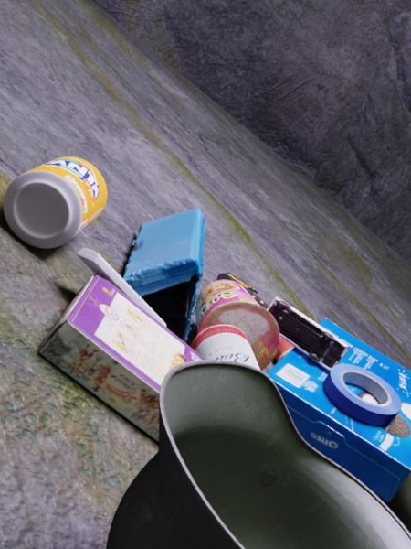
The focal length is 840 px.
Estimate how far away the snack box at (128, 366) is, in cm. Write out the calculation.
Opposite edges: (39, 346), (158, 436)
Real size ≈ 13.9 cm
Size in the image = √((158 − 39)² + (436 − 346)²) = 149 px
Depth = focal length × real size ÷ size in the image = 840 × 13.9 ÷ 149 = 78.4 cm
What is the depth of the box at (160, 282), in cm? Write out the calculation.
Opposite edges: (198, 208), (179, 336)
Real size ≈ 16.1 cm
Size in the image = √((198 − 179)² + (336 − 208)²) = 129 px
Depth = focal length × real size ÷ size in the image = 840 × 16.1 ÷ 129 = 104.8 cm
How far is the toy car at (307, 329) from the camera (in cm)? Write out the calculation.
Opposite edges: (267, 309), (341, 360)
Real size ≈ 10.9 cm
Size in the image = √((341 − 267)² + (360 − 309)²) = 90 px
Depth = focal length × real size ÷ size in the image = 840 × 10.9 ÷ 90 = 101.7 cm
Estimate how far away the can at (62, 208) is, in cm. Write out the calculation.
Opposite edges: (3, 201), (107, 201)
Real size ≈ 11.1 cm
Size in the image = 107 − 3 = 104 px
Depth = focal length × real size ÷ size in the image = 840 × 11.1 ÷ 104 = 89.7 cm
